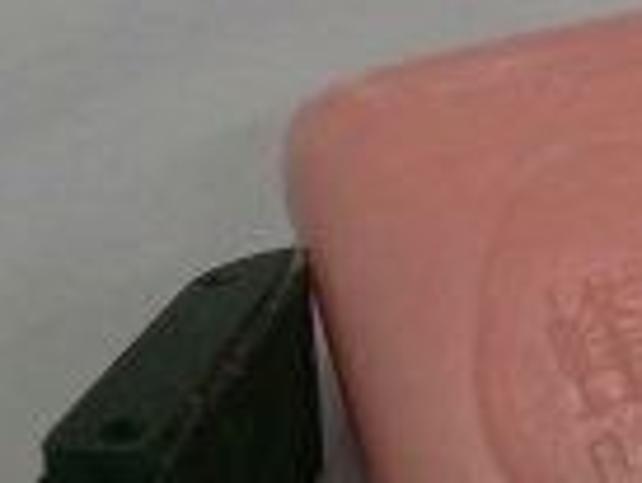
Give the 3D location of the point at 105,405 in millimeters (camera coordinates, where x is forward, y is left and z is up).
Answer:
(73, 14, -11)

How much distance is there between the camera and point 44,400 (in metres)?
0.120

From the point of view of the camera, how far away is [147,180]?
0.131m

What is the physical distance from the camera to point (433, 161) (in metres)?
0.096

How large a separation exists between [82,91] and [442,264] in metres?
0.065

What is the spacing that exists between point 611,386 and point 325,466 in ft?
0.107

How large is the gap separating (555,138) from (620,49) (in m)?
0.013

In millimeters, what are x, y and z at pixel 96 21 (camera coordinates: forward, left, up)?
(142, 28, 29)

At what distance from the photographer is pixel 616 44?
0.330ft

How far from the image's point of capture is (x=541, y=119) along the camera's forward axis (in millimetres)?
97

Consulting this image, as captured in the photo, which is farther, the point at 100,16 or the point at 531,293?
the point at 100,16

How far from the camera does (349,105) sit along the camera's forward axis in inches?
3.99

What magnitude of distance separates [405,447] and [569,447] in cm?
1.4

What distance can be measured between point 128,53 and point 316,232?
53 mm

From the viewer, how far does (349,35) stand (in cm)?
13.7

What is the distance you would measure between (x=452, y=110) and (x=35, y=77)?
6.3 centimetres

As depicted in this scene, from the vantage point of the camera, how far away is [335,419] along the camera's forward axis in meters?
0.101

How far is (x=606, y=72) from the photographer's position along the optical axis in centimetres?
9.9

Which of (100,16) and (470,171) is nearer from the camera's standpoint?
(470,171)

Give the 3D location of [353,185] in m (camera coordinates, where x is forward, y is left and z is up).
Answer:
(0.097, -0.003, 0.005)
